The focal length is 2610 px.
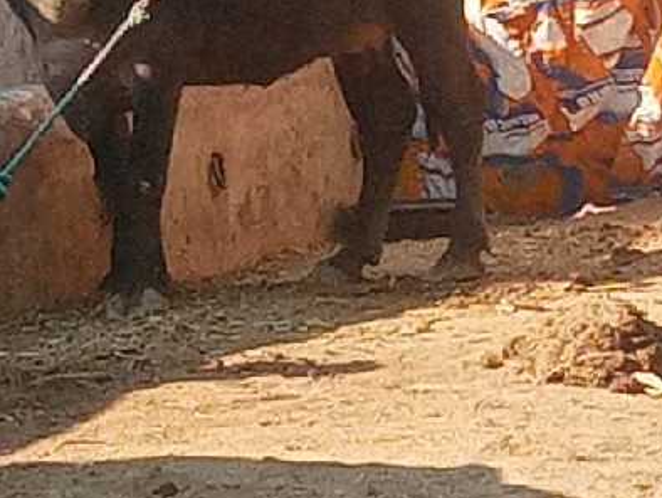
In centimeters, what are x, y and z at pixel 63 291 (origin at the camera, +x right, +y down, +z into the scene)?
(-98, 16, 956)

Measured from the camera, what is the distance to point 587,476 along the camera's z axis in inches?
251

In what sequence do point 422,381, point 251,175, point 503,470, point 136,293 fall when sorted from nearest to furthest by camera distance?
point 503,470
point 422,381
point 136,293
point 251,175

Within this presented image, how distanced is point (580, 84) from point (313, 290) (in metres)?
3.00

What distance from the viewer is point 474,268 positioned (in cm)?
1028

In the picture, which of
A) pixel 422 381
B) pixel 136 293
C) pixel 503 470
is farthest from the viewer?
pixel 136 293

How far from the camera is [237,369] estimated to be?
26.4ft

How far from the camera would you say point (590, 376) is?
7.66 meters

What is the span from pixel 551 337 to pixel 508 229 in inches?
163

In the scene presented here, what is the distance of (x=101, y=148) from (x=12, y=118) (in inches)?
13.3

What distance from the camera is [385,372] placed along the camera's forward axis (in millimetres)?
7975

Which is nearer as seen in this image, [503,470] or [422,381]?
[503,470]

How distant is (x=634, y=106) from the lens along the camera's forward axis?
12.4 m

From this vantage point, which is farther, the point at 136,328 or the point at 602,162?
the point at 602,162

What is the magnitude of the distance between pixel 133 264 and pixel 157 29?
0.86 m

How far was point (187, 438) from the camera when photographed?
6.96 m

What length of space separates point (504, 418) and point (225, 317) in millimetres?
2137

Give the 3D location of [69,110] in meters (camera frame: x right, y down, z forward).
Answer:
(-0.95, -0.50, 9.44)

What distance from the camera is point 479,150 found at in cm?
1068

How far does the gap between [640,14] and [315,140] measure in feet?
5.85

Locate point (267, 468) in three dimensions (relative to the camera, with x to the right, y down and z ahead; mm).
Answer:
(-157, 546, 6524)

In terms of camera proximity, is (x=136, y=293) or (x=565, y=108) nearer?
(x=136, y=293)

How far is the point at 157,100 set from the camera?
9.38 meters
